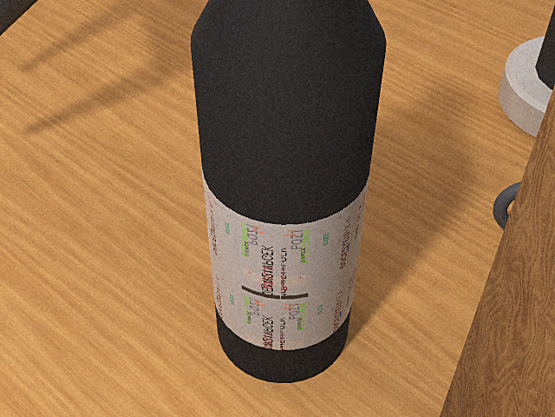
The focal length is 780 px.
Looking through the camera, pixel (322,291) is about 42.8 centimetres away.
Looking through the camera, pixel (204,166) is about 38.9 centimetres away.
Looking through the camera, pixel (514,100) is about 64.2 centimetres away.
Looking through the camera, pixel (438,347) is about 51.2 centimetres away.
Looking through the camera, pixel (262,223) is about 38.0 centimetres away.
